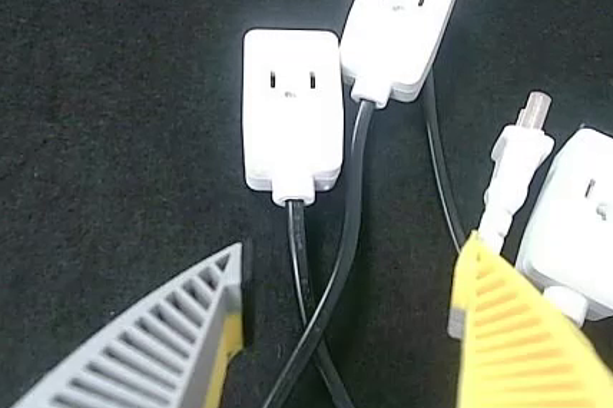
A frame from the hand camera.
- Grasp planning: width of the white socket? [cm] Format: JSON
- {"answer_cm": 3.0}
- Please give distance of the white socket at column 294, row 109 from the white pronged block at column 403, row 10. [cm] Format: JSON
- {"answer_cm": 5.0}
